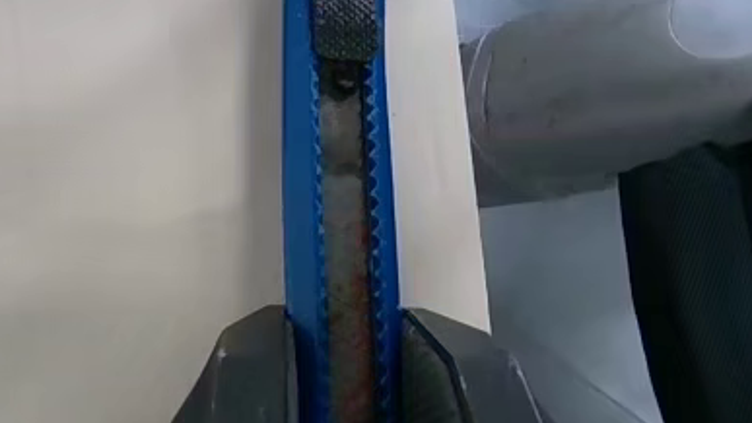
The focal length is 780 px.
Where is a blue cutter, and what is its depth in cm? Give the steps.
Location: (337, 206)
Opposite edges: (284, 260), (397, 255)
Size in pixels = √((397 − 284)² + (260 − 255)²) = 113 px
Actual size ≈ 1.5 cm
Distance = focal length × actual size / size in pixels = 780 × 1.5 / 113 = 10.4 cm
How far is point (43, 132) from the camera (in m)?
0.11
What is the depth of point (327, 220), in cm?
10.1
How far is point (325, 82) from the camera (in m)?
0.11
